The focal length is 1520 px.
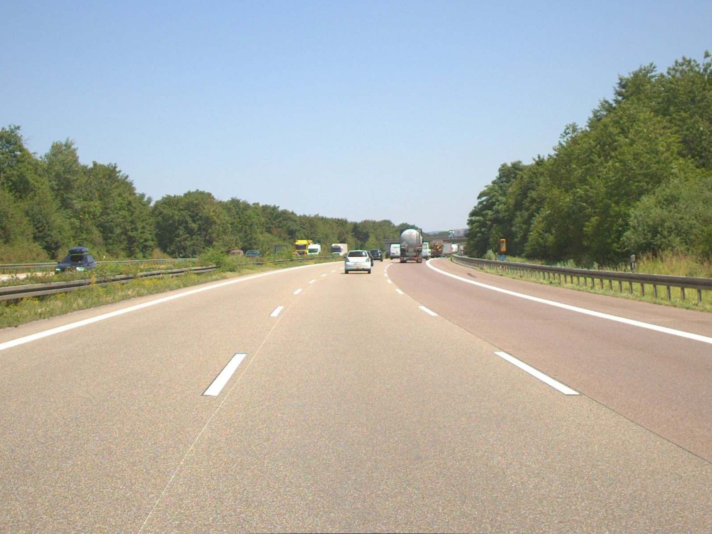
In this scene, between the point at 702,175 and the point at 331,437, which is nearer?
the point at 331,437

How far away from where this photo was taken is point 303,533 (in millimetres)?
8364

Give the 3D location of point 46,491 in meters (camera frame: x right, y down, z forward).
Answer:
(-1.96, 1.42, 9.66)

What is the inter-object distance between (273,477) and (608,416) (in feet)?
15.6

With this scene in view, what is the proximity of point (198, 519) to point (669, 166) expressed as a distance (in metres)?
72.7

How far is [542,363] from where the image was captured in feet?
67.2

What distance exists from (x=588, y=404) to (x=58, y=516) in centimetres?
759

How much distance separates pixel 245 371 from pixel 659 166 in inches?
2477

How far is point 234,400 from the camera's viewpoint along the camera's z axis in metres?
15.6

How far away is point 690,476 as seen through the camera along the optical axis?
1031 centimetres

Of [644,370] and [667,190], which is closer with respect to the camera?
[644,370]

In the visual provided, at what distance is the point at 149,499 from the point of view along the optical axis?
9383 mm

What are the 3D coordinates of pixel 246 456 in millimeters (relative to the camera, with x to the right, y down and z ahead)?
(-817, 1406, 11378)

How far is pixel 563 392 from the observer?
54.2 ft

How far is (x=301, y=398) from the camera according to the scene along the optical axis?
1581 centimetres

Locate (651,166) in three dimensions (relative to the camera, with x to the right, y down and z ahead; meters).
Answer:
(15.48, -5.22, 79.83)

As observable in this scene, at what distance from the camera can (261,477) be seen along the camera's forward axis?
34.0ft

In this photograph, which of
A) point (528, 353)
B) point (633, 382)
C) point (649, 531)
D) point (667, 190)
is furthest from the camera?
point (667, 190)

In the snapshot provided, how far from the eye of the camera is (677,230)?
235 feet

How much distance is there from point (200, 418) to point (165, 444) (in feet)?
6.23

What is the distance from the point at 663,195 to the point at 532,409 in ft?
204

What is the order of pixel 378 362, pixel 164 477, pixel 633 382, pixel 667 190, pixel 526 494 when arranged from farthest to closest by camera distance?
pixel 667 190, pixel 378 362, pixel 633 382, pixel 164 477, pixel 526 494

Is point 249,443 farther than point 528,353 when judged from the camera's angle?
No
